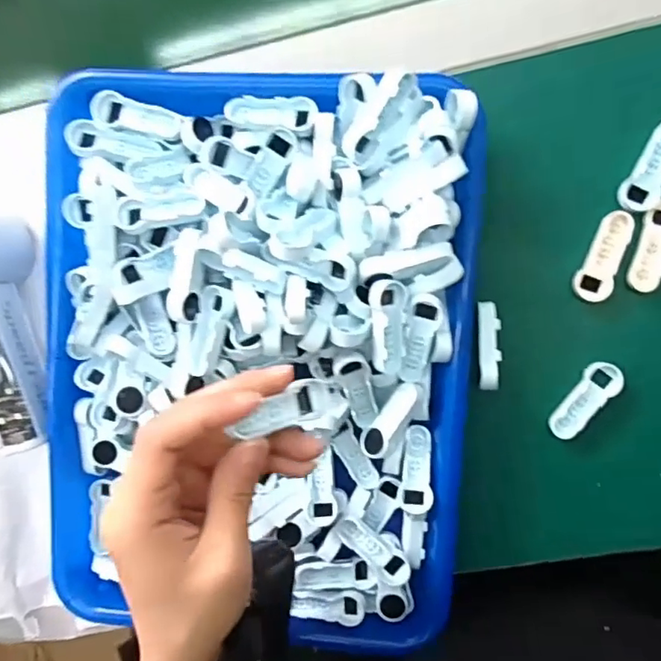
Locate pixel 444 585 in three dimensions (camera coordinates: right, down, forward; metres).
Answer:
(0.067, 0.149, 0.320)

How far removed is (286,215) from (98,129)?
0.122m

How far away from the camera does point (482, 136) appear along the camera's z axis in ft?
0.991

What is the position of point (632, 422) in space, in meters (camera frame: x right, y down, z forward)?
(0.180, 0.055, 0.329)

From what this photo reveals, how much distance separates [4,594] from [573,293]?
415 mm

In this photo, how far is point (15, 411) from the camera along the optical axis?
13.55 inches

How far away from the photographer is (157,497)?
0.699 ft

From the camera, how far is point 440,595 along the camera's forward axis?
322mm

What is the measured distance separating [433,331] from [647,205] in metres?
0.141

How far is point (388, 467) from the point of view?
0.327 m

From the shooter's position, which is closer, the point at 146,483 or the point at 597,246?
the point at 146,483

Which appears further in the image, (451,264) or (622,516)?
(622,516)

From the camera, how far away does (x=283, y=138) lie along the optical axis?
316mm

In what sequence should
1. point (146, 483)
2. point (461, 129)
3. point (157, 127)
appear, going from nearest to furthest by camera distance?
point (146, 483), point (461, 129), point (157, 127)

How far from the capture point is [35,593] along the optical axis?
38.0 centimetres

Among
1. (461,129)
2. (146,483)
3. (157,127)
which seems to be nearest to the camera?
(146,483)

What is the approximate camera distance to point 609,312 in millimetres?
322

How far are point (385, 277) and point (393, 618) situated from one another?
0.204 metres

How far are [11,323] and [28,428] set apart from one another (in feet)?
0.212

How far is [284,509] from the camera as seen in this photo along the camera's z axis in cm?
33.4

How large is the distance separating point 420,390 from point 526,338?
0.238 ft

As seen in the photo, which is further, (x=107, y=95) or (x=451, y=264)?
(x=107, y=95)

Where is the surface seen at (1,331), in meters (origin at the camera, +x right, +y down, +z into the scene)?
(-0.193, 0.001, 0.336)
